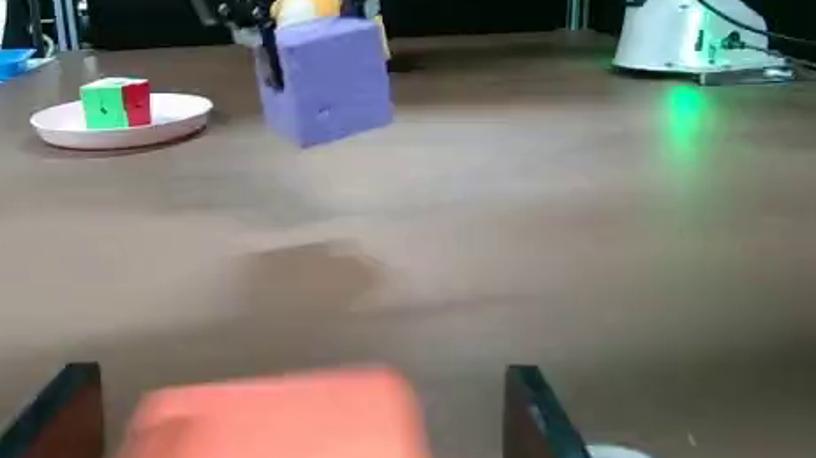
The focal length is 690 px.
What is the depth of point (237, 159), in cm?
60.2
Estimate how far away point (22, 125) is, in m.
0.78
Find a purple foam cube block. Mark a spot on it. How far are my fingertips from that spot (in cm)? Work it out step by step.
Where the fingertips would meet: pixel (307, 374), depth ~ 15.6 cm
Purple foam cube block: pixel (326, 81), depth ~ 34.1 cm
Ahead = object depth - fingertip depth = 34.1 - 15.6 = 18.5 cm
Right of the fingertips ~ 0.0 cm
Down from the fingertips ~ -8.6 cm
Straight-line distance = sqrt(ahead**2 + right**2 + down**2) = sqrt(18.5**2 + 0.0**2 + (-8.6)**2) = 20.4 cm
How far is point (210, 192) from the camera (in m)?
0.52
